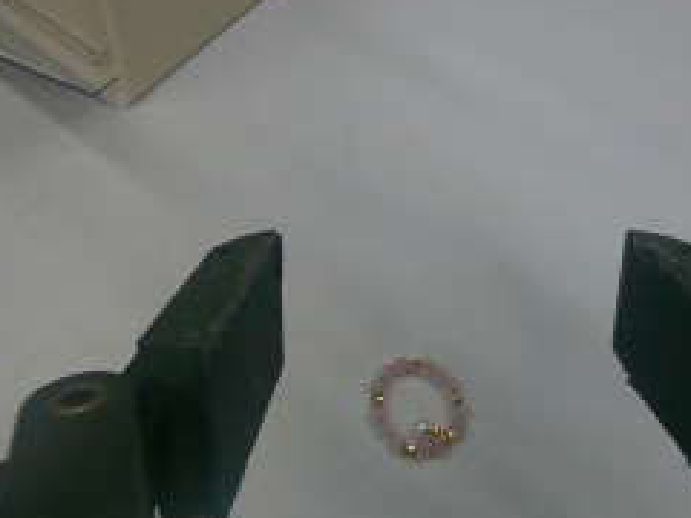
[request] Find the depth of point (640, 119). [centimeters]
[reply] 20.3 cm
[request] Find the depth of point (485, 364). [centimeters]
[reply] 16.9 cm
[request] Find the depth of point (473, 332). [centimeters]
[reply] 17.3 cm
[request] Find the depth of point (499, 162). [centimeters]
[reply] 19.9 cm
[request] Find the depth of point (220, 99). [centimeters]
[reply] 22.0 cm
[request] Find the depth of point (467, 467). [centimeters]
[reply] 15.7 cm
